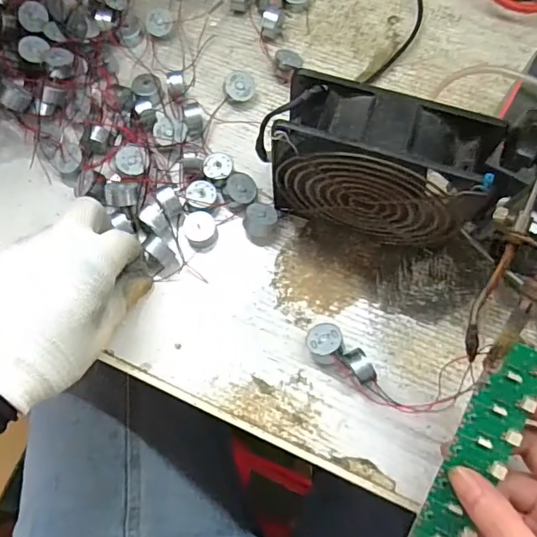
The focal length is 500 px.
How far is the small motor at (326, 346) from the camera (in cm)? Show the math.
Opposite edges: (324, 322), (325, 365)
True span: about 2.9 cm
Span in pixels = sqrt((325 - 324)^2 + (365 - 322)^2) = 43 px
Distance from the camera = focal length * true span / span in pixels = 500 * 2.9 / 43 = 33.7 cm
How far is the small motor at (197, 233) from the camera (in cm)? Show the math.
Opposite edges: (200, 210), (200, 251)
True span: about 3.0 cm
Span in pixels = 251 - 210 = 41 px
Distance from the camera = focal length * true span / span in pixels = 500 * 3.0 / 41 = 36.6 cm
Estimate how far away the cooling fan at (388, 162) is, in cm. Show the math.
Opposite edges: (257, 134), (488, 195)
True span: about 15.3 cm
Span in pixels = sqrt((488 - 257)^2 + (195 - 134)^2) = 239 px
Distance from the camera = focal length * true span / span in pixels = 500 * 15.3 / 239 = 32.0 cm
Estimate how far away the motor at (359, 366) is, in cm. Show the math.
Opposite edges: (350, 350), (371, 382)
True span: about 2.5 cm
Span in pixels = sqrt((371 - 350)^2 + (382 - 350)^2) = 38 px
Distance from the camera = focal length * true span / span in pixels = 500 * 2.5 / 38 = 32.9 cm
